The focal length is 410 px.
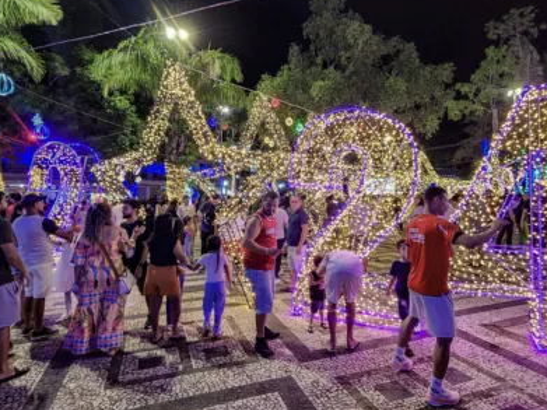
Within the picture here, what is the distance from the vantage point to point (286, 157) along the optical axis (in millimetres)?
11093

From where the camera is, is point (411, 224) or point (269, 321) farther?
point (269, 321)

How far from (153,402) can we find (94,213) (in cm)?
204

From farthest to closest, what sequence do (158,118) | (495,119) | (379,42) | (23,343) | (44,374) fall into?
(495,119)
(379,42)
(158,118)
(23,343)
(44,374)

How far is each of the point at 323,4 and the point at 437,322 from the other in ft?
58.8

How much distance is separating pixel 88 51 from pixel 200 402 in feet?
61.9

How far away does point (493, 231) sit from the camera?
9.99 feet

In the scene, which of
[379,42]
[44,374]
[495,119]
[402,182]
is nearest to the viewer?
[44,374]

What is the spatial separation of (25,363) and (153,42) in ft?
41.3

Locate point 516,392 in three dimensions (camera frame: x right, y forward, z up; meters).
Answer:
(2.12, 3.51, -1.63)

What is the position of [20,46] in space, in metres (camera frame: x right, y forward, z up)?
(-7.20, 11.63, 4.51)

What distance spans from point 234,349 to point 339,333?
1.34 metres

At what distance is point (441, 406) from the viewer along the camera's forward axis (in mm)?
3302

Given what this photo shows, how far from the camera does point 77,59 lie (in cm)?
1840

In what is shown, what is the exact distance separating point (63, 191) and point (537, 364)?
11.3m

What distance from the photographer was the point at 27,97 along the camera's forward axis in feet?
54.1

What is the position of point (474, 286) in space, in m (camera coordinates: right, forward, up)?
(3.67, 7.32, -1.47)

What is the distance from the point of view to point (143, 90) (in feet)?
54.2

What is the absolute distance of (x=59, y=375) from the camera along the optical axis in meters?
4.01

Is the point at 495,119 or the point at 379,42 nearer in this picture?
the point at 379,42

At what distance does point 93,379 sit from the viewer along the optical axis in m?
3.91

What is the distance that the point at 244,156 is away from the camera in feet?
34.5

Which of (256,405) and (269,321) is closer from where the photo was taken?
(256,405)
